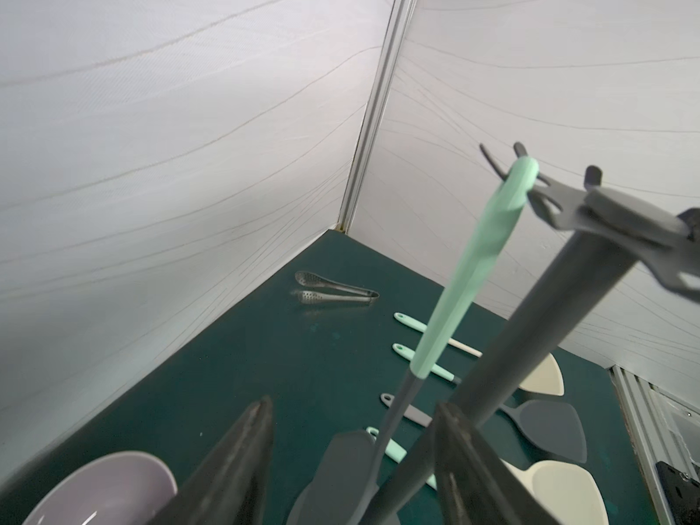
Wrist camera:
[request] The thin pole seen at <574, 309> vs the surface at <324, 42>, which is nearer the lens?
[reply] thin pole seen at <574, 309>
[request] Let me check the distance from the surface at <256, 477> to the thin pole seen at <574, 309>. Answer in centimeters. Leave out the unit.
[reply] 10.9
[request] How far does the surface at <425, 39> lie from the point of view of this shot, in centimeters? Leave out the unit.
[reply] 57.4
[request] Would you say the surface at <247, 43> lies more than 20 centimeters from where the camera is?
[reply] yep
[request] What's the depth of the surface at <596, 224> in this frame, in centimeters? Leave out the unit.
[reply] 8.7
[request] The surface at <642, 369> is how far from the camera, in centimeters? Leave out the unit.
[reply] 65.1
